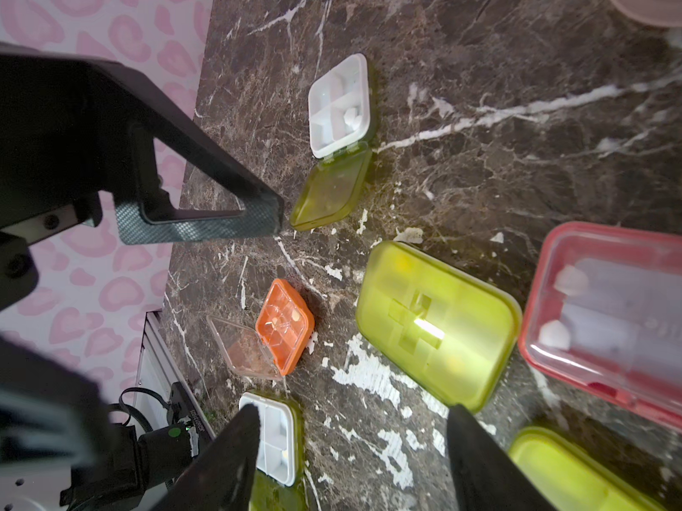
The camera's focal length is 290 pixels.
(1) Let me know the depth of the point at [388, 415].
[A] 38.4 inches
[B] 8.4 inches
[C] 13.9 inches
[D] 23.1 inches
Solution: [B] 8.4 inches
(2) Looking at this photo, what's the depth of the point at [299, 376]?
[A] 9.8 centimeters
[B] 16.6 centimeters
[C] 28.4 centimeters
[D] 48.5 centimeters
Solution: [C] 28.4 centimeters
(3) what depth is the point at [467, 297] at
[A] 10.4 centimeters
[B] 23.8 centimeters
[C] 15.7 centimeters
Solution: [C] 15.7 centimeters
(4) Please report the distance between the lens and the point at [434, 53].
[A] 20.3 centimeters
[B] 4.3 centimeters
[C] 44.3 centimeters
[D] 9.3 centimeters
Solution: [A] 20.3 centimeters
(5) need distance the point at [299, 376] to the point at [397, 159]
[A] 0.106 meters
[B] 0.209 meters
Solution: [B] 0.209 meters
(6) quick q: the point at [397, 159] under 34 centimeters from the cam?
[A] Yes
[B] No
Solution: [A] Yes
